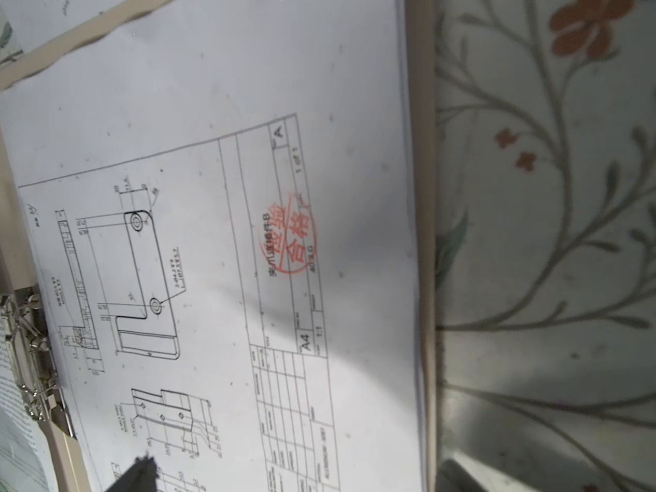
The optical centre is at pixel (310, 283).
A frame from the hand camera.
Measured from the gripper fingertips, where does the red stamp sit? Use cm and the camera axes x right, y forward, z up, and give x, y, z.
(-0.2, 1.8, 6.2)
